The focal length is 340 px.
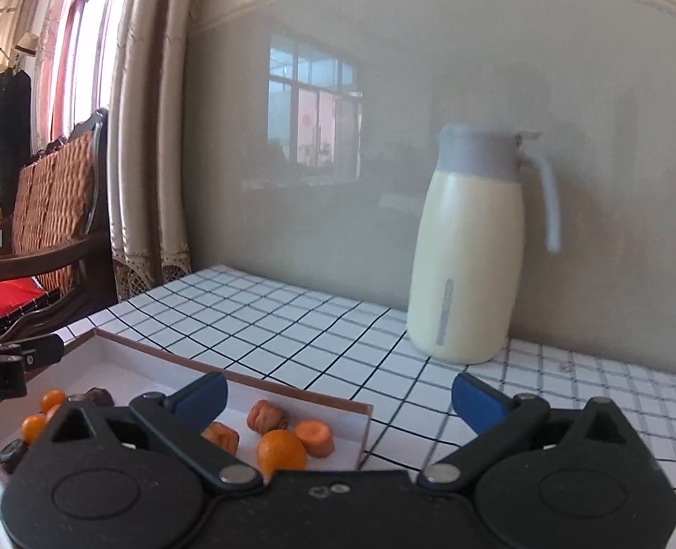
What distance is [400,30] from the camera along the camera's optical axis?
0.427 meters

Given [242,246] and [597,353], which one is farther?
[242,246]

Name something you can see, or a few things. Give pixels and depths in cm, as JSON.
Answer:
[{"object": "bigger orange", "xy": [280, 452], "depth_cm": 22.1}, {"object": "jug", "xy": [471, 252], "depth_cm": 35.1}, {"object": "tray", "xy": [303, 397], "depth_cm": 27.3}]

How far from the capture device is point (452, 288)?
36.5cm

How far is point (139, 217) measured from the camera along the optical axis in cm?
64.8

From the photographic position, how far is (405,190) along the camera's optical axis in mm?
497

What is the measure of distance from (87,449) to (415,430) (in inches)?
11.40

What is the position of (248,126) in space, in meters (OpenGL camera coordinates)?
(-0.170, 0.285, -0.608)

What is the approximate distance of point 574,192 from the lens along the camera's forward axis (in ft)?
1.226

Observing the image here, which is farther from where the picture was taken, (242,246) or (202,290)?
(242,246)

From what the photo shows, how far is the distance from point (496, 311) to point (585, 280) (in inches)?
6.47

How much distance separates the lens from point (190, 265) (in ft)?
2.500

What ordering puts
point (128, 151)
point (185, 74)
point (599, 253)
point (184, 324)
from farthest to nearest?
point (185, 74) > point (128, 151) > point (184, 324) > point (599, 253)

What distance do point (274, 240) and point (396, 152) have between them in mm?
281

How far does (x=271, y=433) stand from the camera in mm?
235

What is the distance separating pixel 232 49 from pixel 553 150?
2.027 ft

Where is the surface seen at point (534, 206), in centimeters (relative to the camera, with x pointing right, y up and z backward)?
(26.2, 9.4, -40.7)

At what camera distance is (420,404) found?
32.5cm
